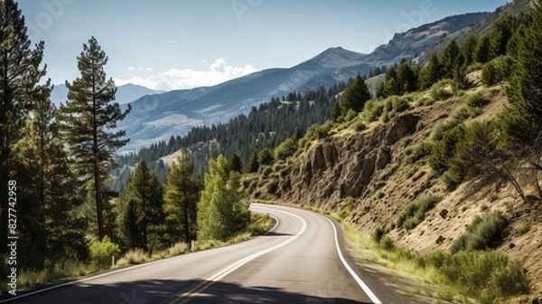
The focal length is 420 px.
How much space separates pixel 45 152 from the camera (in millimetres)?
26391

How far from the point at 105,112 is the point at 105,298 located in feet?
82.1

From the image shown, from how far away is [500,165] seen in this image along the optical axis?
1916 cm

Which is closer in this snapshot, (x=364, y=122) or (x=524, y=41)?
(x=524, y=41)

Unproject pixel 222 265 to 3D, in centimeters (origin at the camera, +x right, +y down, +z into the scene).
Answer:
(-172, 403, 1489)

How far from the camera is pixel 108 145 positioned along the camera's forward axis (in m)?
31.4

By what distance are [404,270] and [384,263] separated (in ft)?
7.70

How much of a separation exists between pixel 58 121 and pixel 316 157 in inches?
1418

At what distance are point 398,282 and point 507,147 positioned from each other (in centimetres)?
965

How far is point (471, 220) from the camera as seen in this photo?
1638 centimetres

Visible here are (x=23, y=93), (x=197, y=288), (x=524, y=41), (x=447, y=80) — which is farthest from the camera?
(x=447, y=80)

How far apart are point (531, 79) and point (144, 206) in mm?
43802

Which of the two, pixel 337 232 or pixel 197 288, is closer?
pixel 197 288

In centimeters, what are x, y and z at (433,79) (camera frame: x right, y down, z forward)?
(2111, -947, 5459)

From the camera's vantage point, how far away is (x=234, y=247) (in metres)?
26.6

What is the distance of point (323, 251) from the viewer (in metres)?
22.1

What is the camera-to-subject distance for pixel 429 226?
19.8 metres

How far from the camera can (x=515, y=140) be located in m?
16.8

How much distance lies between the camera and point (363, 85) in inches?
2844

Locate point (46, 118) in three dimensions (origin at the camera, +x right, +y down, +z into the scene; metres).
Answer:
(-14.40, -2.17, 26.91)

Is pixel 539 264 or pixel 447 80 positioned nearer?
pixel 539 264

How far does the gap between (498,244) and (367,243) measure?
1358cm

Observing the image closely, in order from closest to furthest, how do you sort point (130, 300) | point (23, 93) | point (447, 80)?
point (130, 300) < point (23, 93) < point (447, 80)
